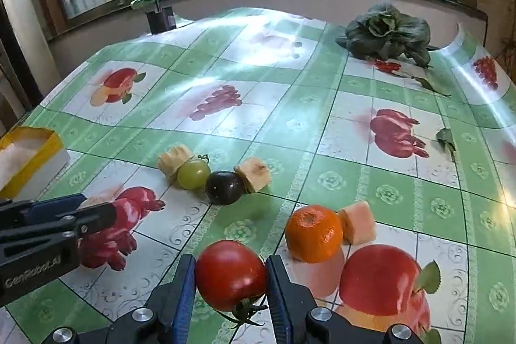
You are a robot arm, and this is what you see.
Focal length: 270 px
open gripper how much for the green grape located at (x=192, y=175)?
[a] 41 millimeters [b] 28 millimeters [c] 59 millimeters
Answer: [b] 28 millimeters
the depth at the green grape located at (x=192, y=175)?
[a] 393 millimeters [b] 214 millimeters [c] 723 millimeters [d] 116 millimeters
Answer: [b] 214 millimeters
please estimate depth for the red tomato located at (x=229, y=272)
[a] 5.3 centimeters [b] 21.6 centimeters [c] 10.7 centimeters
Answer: [c] 10.7 centimeters
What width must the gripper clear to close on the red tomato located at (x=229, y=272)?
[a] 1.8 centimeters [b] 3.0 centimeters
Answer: [b] 3.0 centimeters
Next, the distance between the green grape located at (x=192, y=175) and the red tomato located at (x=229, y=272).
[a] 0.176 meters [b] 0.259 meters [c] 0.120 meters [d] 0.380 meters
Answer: [c] 0.120 meters
